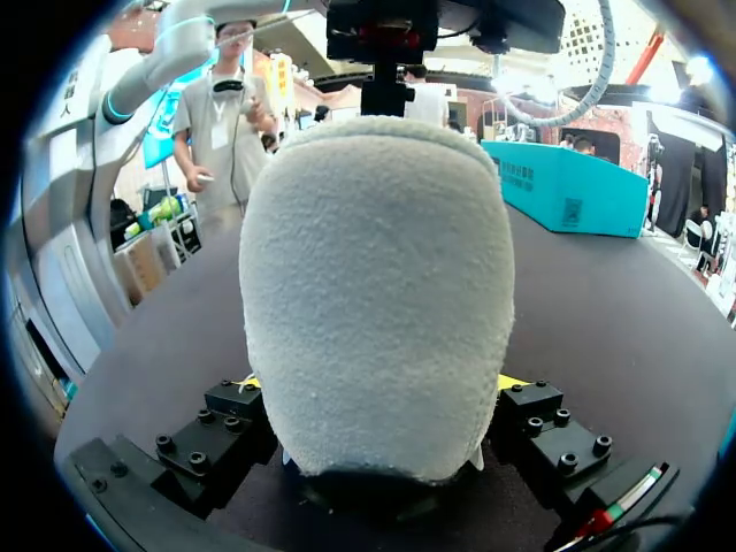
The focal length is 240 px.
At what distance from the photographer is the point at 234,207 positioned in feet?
2.599

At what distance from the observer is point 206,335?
0.173m

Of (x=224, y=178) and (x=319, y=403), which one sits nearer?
(x=319, y=403)

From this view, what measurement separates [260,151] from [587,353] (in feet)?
3.762

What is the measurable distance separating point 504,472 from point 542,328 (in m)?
0.115

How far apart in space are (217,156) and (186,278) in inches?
29.63

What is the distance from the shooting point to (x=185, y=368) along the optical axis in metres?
0.138

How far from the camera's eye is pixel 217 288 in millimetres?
245

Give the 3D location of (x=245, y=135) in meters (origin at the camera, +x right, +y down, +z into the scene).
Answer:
(-0.573, -0.609, 0.738)

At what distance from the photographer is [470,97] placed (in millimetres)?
4330

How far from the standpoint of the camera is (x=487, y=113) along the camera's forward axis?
4384 millimetres

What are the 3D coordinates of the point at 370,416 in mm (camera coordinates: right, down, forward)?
(-3, 29, 47)

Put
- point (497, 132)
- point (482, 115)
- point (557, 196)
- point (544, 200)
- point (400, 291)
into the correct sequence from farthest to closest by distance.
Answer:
point (482, 115)
point (497, 132)
point (544, 200)
point (557, 196)
point (400, 291)

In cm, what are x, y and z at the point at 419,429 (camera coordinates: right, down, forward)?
(0.8, 3.3, 4.7)

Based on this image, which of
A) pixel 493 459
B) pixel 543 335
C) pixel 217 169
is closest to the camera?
pixel 493 459

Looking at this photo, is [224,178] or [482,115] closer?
[224,178]

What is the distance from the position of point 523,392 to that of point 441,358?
0.049 meters

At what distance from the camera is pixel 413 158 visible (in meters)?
0.044

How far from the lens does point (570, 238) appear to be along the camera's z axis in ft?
0.978

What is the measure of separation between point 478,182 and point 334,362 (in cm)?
5.0

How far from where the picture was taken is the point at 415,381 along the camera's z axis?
47mm

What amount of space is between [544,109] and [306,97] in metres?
5.611

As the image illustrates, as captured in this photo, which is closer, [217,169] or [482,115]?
[217,169]
